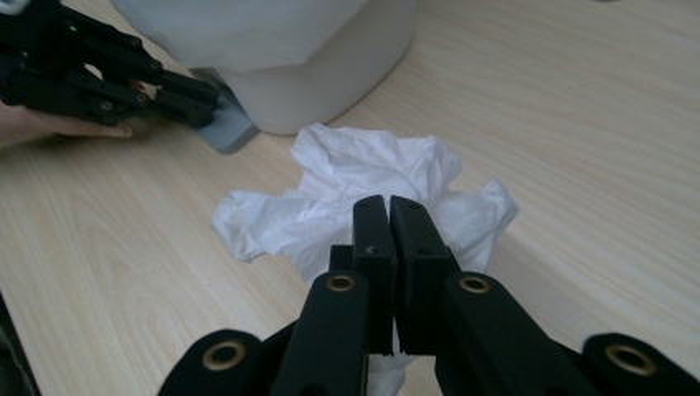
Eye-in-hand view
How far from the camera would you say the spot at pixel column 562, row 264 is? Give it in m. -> 0.203 m, roughly.
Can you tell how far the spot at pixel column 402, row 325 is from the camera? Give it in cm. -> Maybe 8.0 cm.
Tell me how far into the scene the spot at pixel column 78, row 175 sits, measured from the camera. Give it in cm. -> 29.3 cm from the camera.
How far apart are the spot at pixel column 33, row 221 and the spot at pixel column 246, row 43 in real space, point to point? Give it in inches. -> About 9.1 in apart.
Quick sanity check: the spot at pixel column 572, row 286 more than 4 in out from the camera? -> Yes.
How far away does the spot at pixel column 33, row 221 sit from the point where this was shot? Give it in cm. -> The depth is 27.5 cm.
